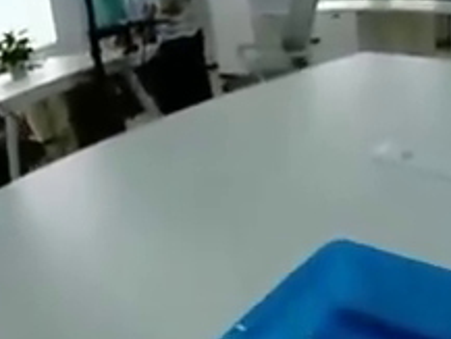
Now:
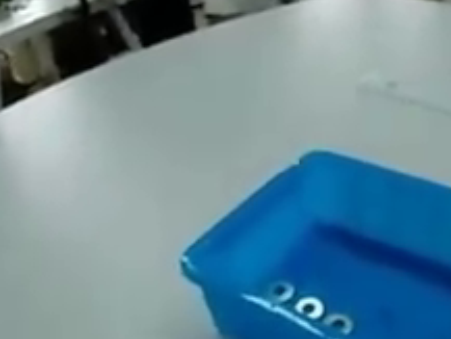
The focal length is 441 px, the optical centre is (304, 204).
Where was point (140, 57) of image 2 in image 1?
[157, 126]
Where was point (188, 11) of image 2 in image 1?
[203, 73]
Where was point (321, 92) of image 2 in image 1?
[337, 166]
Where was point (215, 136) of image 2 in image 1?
[233, 215]
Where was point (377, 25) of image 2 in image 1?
[389, 90]
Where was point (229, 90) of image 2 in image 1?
[246, 165]
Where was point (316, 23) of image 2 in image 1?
[329, 91]
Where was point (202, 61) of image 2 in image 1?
[218, 132]
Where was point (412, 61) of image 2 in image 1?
[426, 128]
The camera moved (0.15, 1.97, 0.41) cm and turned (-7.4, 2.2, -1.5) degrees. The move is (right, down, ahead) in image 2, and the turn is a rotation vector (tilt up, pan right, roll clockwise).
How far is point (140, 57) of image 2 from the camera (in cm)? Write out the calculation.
Same point in image 1: (157, 126)
Lens distortion: too large to triangulate
Depth by eye ≈ 68.5 cm
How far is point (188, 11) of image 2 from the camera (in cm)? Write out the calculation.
Same point in image 1: (203, 73)
Lens distortion: too large to triangulate
Depth by eye ≈ 207.2 cm
